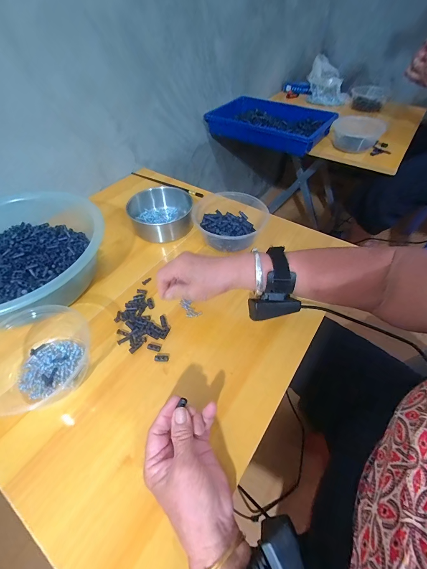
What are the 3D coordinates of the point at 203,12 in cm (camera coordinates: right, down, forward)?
(-2.4, -63.7, 60.2)

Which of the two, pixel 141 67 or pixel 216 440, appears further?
pixel 141 67

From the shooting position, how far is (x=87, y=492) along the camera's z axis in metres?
0.26

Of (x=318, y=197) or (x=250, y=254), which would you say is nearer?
(x=250, y=254)

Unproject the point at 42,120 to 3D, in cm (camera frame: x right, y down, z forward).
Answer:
(-32.3, -30.9, 48.5)

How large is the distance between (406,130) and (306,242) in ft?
1.81

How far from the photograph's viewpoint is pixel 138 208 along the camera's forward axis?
498 mm

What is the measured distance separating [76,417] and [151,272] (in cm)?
23.5

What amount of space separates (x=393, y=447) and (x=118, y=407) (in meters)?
0.29

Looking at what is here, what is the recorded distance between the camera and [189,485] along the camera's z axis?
0.22 m

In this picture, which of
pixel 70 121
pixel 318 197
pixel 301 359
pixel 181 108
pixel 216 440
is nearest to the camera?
pixel 216 440

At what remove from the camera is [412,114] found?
2.541 ft

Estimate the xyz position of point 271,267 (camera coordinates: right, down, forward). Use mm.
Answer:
(71, -21, 315)

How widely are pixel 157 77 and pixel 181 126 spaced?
0.14 metres

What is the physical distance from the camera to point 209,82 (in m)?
0.73

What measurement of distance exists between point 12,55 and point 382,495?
2.387 ft

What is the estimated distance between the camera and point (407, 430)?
0.702 feet

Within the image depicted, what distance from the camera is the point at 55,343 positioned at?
36.0 cm

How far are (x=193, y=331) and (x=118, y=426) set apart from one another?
5.92 inches

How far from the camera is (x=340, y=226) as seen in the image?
1.22 metres

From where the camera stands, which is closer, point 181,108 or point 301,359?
point 301,359

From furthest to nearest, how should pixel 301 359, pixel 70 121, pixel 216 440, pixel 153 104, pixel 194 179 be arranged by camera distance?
pixel 194 179, pixel 153 104, pixel 70 121, pixel 301 359, pixel 216 440

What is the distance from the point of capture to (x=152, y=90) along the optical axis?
1.977ft
